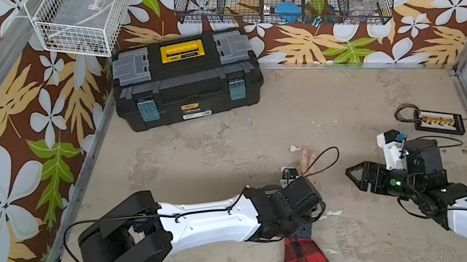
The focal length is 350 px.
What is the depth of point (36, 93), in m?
0.821
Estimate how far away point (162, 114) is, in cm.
100.7
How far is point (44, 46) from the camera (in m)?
0.805
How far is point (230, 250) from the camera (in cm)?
85.0
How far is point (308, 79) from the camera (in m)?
1.201
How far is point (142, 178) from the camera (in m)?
0.968
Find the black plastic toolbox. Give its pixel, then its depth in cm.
(187, 78), 97.0 cm
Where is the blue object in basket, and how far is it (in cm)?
(290, 13), 95.4 cm
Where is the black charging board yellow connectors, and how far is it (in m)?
(430, 121), 1.066 m
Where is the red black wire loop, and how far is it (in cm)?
(416, 118), 108.2 cm
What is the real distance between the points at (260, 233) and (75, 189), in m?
0.658
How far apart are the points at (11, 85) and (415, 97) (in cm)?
109.7
